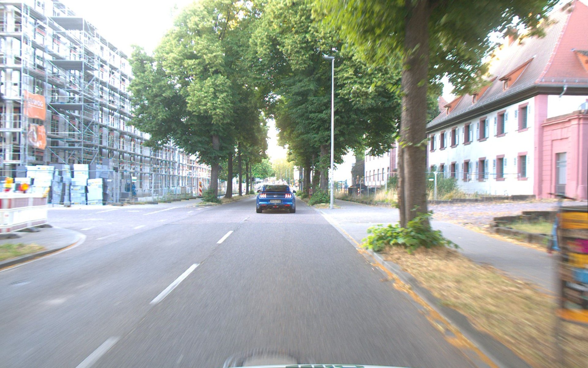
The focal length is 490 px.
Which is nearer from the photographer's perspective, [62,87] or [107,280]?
[107,280]

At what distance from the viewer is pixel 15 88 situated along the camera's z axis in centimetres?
3308

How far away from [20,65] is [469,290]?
3772cm

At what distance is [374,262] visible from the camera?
30.4 ft

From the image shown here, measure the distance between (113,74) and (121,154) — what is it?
8.57 m

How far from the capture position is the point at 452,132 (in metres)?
44.8

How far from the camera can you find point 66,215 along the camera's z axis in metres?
22.4

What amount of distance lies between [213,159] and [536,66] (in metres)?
23.9

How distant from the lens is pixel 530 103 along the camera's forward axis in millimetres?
30542

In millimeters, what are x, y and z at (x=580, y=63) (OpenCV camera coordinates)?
(17492, -6919, 30670)

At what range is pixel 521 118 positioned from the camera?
105ft

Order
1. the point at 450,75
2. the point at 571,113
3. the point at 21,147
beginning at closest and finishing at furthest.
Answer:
the point at 450,75 < the point at 571,113 < the point at 21,147

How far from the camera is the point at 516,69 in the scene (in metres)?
34.7

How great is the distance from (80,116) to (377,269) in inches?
1563

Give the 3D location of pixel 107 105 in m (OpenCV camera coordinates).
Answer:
(-18.79, -7.01, 48.43)

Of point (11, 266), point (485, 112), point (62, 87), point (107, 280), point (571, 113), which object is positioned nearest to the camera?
point (107, 280)

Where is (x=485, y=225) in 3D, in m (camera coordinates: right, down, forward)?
(5.88, 1.35, 15.62)

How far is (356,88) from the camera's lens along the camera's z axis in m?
28.8

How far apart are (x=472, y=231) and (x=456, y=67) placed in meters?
5.11

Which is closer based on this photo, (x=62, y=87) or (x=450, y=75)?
(x=450, y=75)

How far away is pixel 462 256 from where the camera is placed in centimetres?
888

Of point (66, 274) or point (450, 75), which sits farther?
point (450, 75)

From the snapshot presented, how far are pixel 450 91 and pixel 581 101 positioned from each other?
17.7 m
